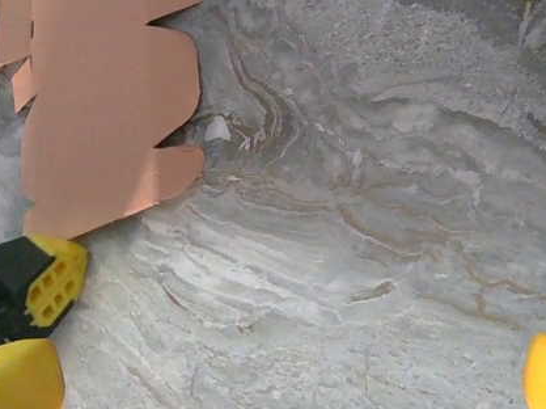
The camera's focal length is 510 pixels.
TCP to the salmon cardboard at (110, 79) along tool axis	326 mm.
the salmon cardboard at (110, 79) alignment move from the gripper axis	141 mm left, then 36 mm down.
